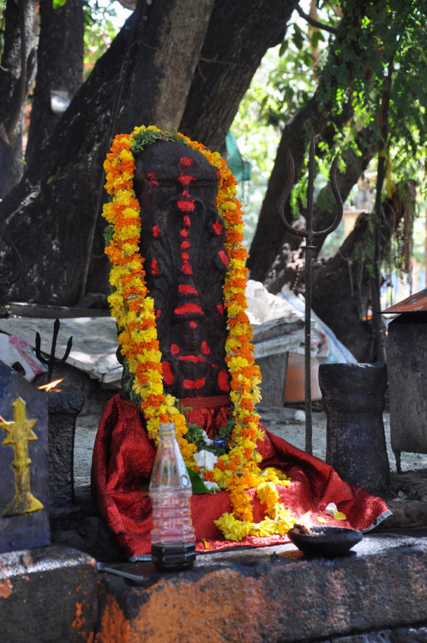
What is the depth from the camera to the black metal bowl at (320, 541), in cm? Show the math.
Edges: (288, 536), (362, 538)
Physical size across the view ≈ 34.0 cm
Apparent size = √((362 - 288)² + (538 - 536)²) = 74 px
Focal length ≈ 780 px
Depth = focal length · physical size / apparent size = 780 · 34.0 / 74 = 358.4 cm
